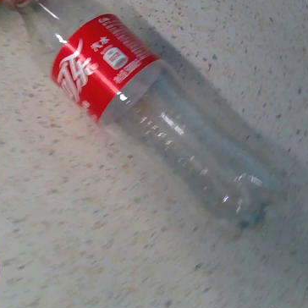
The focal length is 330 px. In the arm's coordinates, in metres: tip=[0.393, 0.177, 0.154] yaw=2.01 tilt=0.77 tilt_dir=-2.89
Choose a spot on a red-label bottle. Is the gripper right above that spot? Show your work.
Red-label bottle: pixel (137, 95)
Going straight down, the gripper lands at: (123, 242)
Error right in the image ≈ 0.004 m
Error up in the image ≈ 0.088 m
Image right, in the arm's axes = (cos(yaw), sin(yaw)) = (cos(2.01), sin(2.01)) = (-0.425, 0.905)
Image up, in the arm's axes = (-sin(yaw), cos(yaw)) = (-0.905, -0.425)
Move = error right * image right + error up * image up = 0.004 * (-0.425, 0.905) + 0.088 * (-0.905, -0.425) = (-0.081, -0.034) m
New position = tip + move = (0.393, 0.177) + (-0.081, -0.034) = (0.312, 0.143) m
Distance to move = sqrt((-0.081)^2 + (-0.034)^2) = 0.088 m
Lined up (within 0.02 m)? 0.088 >= 0.02, so no
